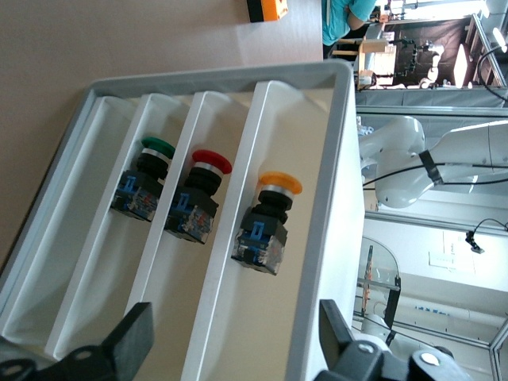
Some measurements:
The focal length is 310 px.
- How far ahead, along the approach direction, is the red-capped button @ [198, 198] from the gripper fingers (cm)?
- Roughly 9.3 centimetres.
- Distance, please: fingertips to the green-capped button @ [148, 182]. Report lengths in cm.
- About 16.8 centimetres straight-line.
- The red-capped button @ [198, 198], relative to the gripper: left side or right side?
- The red-capped button @ [198, 198]? left.
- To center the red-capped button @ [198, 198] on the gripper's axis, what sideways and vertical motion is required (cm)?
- Go 3.7 centimetres left and 5.0 centimetres up.
